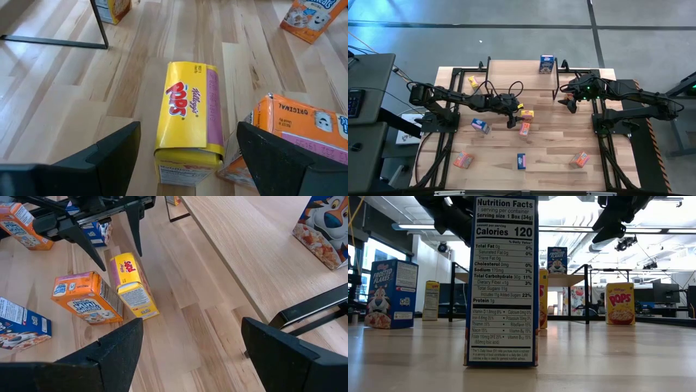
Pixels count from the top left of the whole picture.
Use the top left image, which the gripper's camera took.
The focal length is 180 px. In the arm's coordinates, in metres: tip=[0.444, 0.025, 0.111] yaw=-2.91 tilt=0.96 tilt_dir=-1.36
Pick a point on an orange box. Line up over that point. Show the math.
Orange box: at (294, 133)
Spot straight below the gripper: (191, 130)
Error right in the picture: about 0.063 m
Error up in the picture: about -0.003 m
Picture right, in the arm's axes = (cos(yaw), sin(yaw)) = (cos(-2.91), sin(-2.91)) = (-0.973, -0.230)
Picture up, in the arm's axes = (-sin(yaw), cos(yaw)) = (0.230, -0.973)
Move = error right * picture right + error up * picture up = 0.063 * (-0.973, -0.230) + (-0.003) * (0.230, -0.973) = (-0.062, -0.012) m
Target = tip + move = (0.444, 0.025) + (-0.062, -0.012) = (0.382, 0.013) m
Distance to move = sqrt((-0.062)^2 + (-0.012)^2) = 0.063 m
Lined up to begin with (within 0.02 m)? 0.063 >= 0.02, so no
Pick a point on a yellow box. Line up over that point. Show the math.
Yellow box: at (187, 113)
Spot straight below the gripper: (191, 130)
Error right in the picture: about -0.003 m
Error up in the picture: about 0.007 m
Picture right, in the arm's axes = (cos(yaw), sin(yaw)) = (cos(-2.91), sin(-2.91)) = (-0.973, -0.230)
Picture up, in the arm's axes = (-sin(yaw), cos(yaw)) = (0.230, -0.973)
Move = error right * picture right + error up * picture up = -0.003 * (-0.973, -0.230) + 0.007 * (0.230, -0.973) = (0.005, -0.006) m
Target = tip + move = (0.444, 0.025) + (0.005, -0.006) = (0.449, 0.019) m
Distance to move = sqrt(0.005^2 + (-0.006)^2) = 0.008 m
Lined up to begin with (within 0.02 m)? 0.008 < 0.02, so yes
